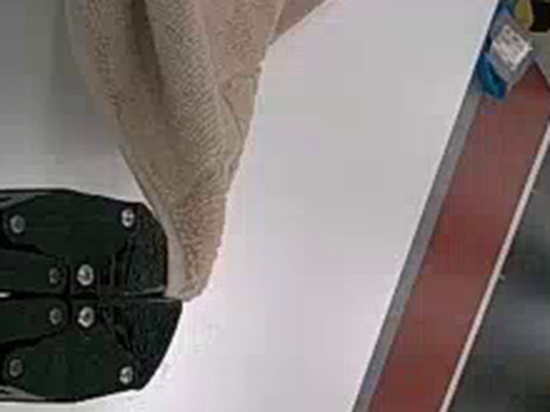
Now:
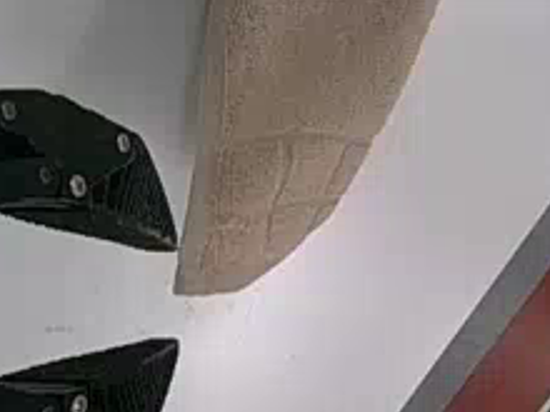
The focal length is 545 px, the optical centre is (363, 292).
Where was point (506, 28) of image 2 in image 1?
[367, 50]
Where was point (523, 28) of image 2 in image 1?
[381, 47]
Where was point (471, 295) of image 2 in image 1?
[393, 277]
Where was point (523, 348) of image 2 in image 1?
[430, 308]
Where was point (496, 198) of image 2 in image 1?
[393, 190]
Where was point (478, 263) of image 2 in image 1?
[392, 248]
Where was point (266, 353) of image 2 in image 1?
[240, 379]
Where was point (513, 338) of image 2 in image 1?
[419, 302]
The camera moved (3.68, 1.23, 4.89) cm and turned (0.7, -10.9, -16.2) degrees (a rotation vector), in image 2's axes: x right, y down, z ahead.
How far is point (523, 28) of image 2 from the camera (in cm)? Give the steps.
Same point in image 1: (381, 47)
Lens distortion: small
Without the rotation = (381, 47) rotated by (-0.7, 10.9, 16.2) degrees = (555, 76)
Disparity in y = 76 - 28 = 48 px
Pixels from centre = 76 - 292 = -216 px
Depth = (focal length · move down - pixels from centre · move ahead) / disparity = (545 · 1.23 - (-216) · 4.89) / 48 = (670.35 - (-1056.24)) / 48 = 1726.59 / 48 = 36.0 cm
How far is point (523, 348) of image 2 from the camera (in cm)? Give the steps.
Same point in image 1: (430, 308)
Lens distortion: small
Without the rotation = (430, 308) rotated by (-0.7, 10.9, 16.2) degrees = (529, 349)
Disparity in x = 529 - 523 = 6 px, too small to triangulate
Depth ≈ 240.5 cm
